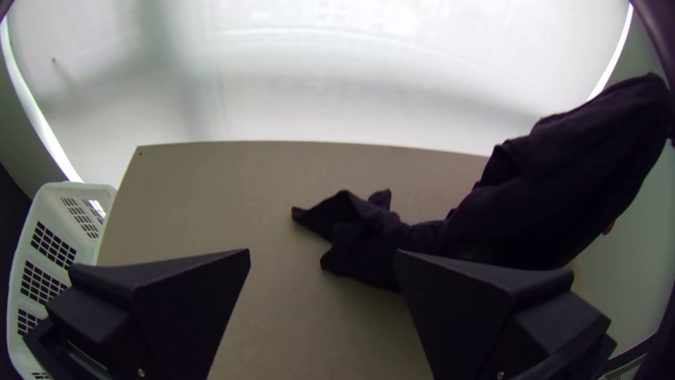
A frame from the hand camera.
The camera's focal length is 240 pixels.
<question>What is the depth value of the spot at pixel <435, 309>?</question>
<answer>around 2.8 inches</answer>
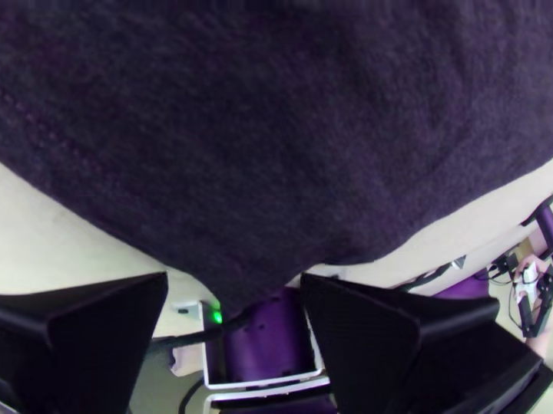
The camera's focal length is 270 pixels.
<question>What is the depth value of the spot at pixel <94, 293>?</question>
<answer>around 2.2 inches</answer>
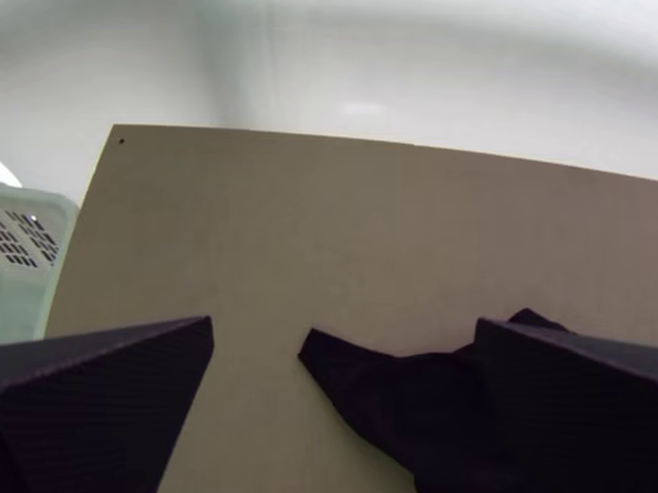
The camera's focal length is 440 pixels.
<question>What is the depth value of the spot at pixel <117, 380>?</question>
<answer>around 2.6 inches</answer>
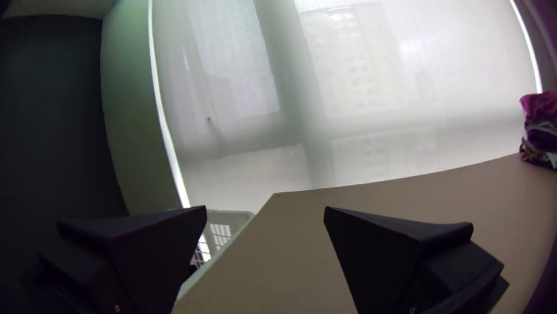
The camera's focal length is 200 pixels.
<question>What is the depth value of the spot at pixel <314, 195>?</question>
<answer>around 20.5 inches</answer>
